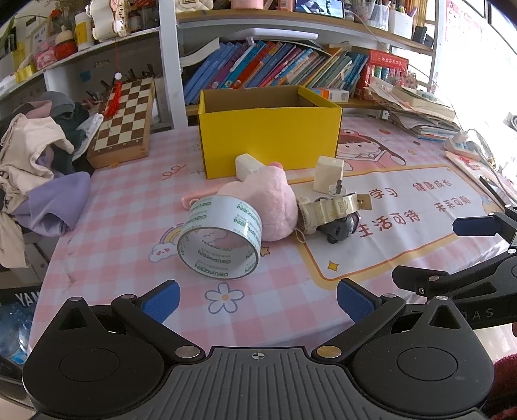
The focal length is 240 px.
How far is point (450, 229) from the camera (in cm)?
31.3
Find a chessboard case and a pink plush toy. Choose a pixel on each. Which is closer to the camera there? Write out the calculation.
Chessboard case: pixel (121, 140), depth ~ 45.0 cm
Pink plush toy: pixel (266, 190), depth ~ 25.4 cm
Compare the depths: 25.4 < 45.0
Closer to the camera: pink plush toy
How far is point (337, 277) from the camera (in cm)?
25.9
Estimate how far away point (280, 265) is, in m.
0.274
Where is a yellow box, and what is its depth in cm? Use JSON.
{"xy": [290, 126], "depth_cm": 37.0}
